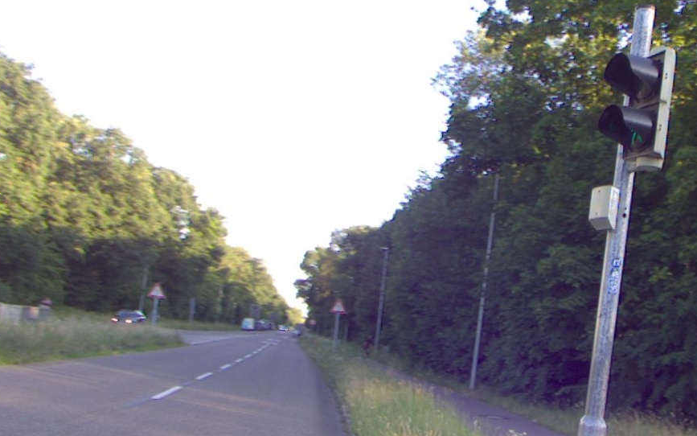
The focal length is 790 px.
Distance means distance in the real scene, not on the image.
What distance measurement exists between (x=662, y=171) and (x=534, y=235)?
17.9 meters

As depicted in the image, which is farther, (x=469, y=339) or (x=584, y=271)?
(x=469, y=339)

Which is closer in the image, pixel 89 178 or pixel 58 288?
pixel 58 288

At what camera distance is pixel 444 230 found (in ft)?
113

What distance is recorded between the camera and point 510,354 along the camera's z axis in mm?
24024

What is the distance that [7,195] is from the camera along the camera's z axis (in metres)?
70.1

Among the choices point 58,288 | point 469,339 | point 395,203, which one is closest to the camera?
point 469,339

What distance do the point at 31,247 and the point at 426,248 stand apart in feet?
148

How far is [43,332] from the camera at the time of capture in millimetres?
20536

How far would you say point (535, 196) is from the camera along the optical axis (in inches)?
1023

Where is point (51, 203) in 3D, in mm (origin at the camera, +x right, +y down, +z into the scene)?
(-27337, -1036, 77809)

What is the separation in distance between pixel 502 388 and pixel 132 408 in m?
15.9

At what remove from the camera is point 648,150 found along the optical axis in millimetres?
4217

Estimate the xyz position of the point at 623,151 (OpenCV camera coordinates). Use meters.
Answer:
(1.55, -0.36, 4.41)

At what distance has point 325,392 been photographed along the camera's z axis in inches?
899

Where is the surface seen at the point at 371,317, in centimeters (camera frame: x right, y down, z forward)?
(199, 812, 6719)

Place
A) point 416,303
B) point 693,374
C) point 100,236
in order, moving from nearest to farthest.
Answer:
point 693,374 < point 416,303 < point 100,236

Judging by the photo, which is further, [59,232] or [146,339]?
[59,232]

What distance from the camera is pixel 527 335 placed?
2345 cm

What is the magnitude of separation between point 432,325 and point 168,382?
20.7 metres

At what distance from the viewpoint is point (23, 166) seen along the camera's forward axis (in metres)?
83.3

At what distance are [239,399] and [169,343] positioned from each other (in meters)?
22.2

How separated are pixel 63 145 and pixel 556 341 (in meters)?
71.1
